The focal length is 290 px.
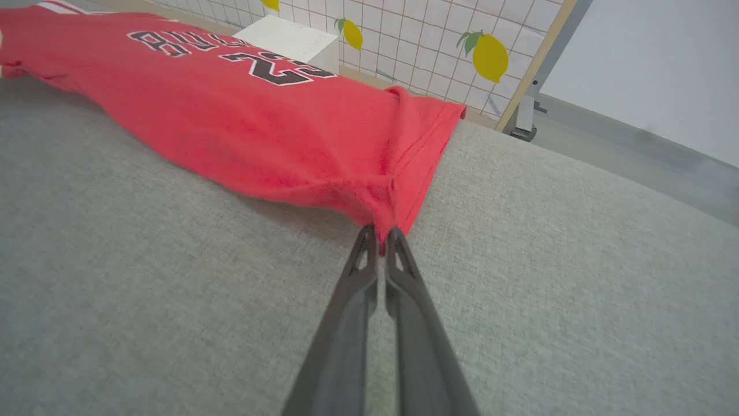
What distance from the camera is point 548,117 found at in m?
0.827

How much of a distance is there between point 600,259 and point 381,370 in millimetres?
149

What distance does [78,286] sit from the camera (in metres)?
0.126

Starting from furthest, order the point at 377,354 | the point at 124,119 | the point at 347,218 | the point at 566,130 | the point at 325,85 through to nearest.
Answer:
the point at 566,130
the point at 325,85
the point at 124,119
the point at 347,218
the point at 377,354

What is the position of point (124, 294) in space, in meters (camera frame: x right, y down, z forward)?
(-0.113, 0.040, 0.127)

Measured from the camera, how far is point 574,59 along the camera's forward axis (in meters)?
0.680

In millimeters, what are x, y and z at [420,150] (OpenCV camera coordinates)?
(34, -38, 192)

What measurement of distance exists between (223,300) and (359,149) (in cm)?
11.4

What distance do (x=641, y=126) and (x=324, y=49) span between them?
2.753 ft

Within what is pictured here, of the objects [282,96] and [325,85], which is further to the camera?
[325,85]

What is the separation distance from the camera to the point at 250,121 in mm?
182

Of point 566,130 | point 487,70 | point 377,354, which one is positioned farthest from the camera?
point 566,130

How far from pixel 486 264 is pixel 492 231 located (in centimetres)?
2.3

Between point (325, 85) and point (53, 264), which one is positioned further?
point (325, 85)

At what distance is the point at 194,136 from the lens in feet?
0.577

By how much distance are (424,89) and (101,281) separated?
0.739 metres

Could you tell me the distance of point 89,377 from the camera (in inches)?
4.27

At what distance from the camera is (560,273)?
0.161 m

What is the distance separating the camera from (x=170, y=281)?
132mm

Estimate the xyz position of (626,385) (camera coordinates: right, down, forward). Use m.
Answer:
(0.121, 0.084, 0.130)

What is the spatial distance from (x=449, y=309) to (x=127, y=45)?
32.1 cm

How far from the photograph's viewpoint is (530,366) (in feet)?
0.426

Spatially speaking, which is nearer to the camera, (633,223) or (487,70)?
(633,223)
